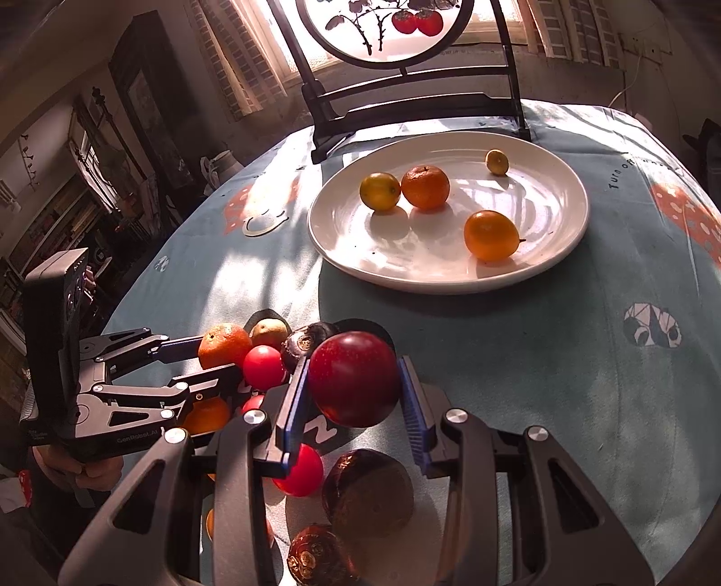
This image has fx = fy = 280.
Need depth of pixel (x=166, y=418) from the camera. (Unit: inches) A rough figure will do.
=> ~4in
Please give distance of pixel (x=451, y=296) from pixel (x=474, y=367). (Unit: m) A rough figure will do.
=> ~0.05m
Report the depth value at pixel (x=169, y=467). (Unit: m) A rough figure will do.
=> ~0.05m
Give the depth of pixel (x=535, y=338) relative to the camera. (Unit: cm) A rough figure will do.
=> ~14cm
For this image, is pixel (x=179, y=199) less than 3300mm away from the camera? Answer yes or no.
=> Yes
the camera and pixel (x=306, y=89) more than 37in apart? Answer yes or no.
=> No
